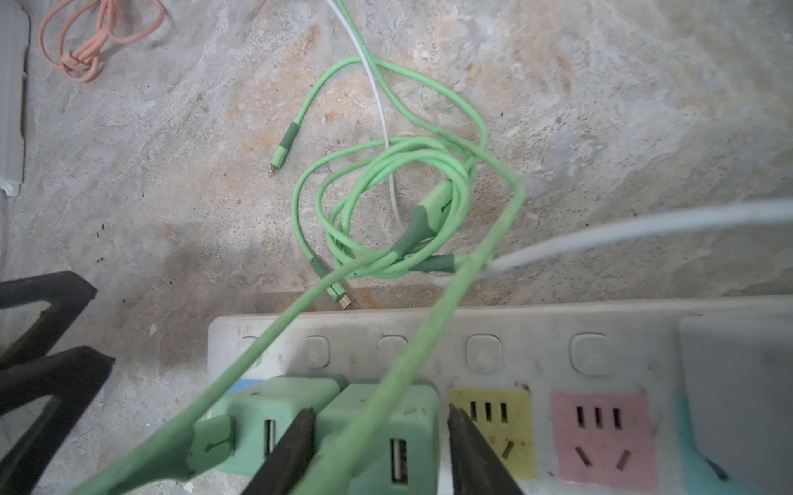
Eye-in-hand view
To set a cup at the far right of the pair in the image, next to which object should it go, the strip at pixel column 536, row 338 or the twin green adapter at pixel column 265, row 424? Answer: The strip.
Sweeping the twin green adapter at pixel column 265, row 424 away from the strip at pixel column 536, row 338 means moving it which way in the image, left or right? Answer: Left.
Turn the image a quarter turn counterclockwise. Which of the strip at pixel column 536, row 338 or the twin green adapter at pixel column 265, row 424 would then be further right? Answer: The twin green adapter.
